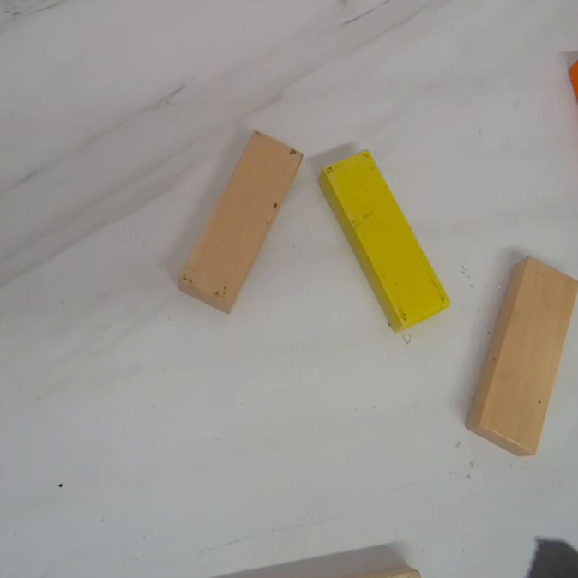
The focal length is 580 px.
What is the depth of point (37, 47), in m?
0.329
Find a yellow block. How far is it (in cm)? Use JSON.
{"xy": [403, 280], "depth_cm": 28.7}
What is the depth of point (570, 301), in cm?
29.2
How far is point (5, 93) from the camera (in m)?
0.318
